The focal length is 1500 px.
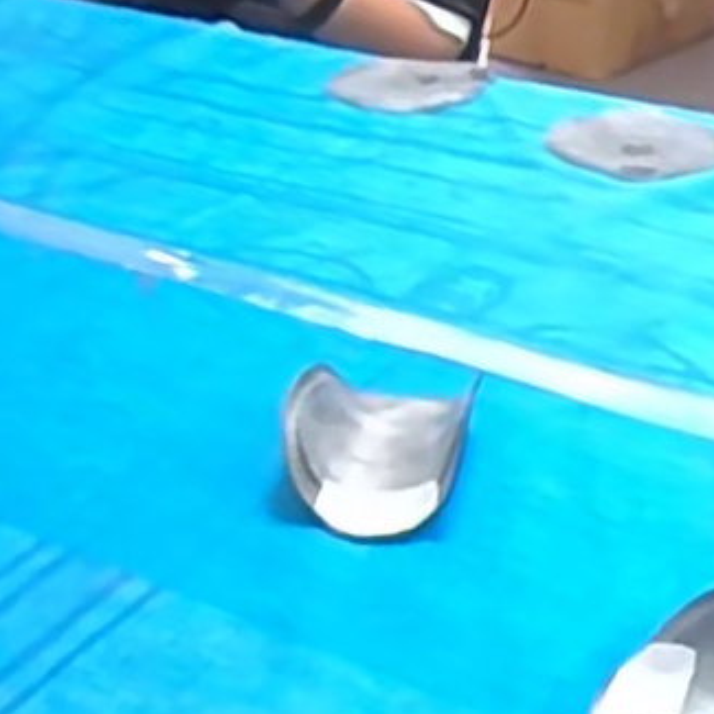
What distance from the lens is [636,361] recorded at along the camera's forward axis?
93.5cm

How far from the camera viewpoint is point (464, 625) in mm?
702

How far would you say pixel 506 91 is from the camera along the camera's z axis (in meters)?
1.358

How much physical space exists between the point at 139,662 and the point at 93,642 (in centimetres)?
3.0

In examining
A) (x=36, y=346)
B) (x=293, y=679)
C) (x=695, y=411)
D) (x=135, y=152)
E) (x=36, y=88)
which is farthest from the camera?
(x=36, y=88)

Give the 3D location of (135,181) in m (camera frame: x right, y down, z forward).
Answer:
(-0.184, -0.145, 1.255)

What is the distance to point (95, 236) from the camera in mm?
1150

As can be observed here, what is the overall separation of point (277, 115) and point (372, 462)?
2.039 ft

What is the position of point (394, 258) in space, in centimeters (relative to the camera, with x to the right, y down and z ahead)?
(2.7, -7.0, 108.9)

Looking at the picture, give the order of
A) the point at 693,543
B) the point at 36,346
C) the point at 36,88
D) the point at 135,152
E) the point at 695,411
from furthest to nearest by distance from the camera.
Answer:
the point at 36,88 → the point at 135,152 → the point at 36,346 → the point at 695,411 → the point at 693,543

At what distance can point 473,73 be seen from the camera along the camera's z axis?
1416 mm

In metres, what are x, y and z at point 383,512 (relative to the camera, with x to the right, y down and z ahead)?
(0.014, 0.081, 0.775)

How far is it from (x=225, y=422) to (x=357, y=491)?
12.3 centimetres

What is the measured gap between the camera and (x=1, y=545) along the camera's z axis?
78.0cm

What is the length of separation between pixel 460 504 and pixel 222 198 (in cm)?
49.6

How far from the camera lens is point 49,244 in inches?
44.77

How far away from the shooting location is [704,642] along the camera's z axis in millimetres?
653

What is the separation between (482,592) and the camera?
724 mm

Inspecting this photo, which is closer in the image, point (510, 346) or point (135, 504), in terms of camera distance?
point (135, 504)

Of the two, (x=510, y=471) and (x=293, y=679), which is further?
(x=510, y=471)

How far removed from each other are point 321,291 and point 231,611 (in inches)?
13.84

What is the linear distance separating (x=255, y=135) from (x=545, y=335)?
1.464 feet
